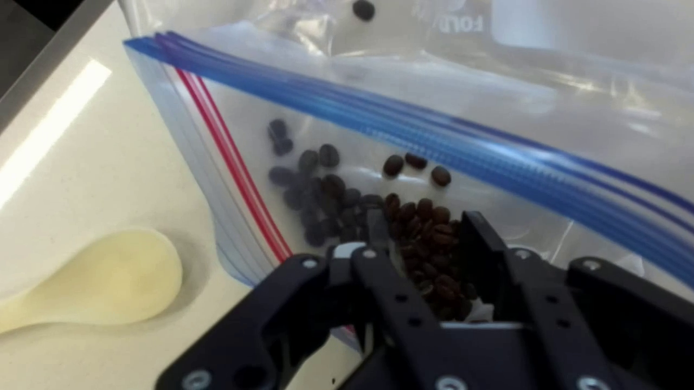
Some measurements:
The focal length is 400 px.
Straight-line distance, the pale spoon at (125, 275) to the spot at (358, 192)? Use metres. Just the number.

0.101

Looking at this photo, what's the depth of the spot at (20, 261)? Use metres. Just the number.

0.160

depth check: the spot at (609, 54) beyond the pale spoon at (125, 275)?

Yes

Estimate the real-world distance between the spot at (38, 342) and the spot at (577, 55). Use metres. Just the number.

0.280

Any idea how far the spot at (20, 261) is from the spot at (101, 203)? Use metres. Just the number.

0.037

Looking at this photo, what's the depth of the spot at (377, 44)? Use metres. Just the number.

0.190

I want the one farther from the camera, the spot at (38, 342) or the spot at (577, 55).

spot at (577, 55)

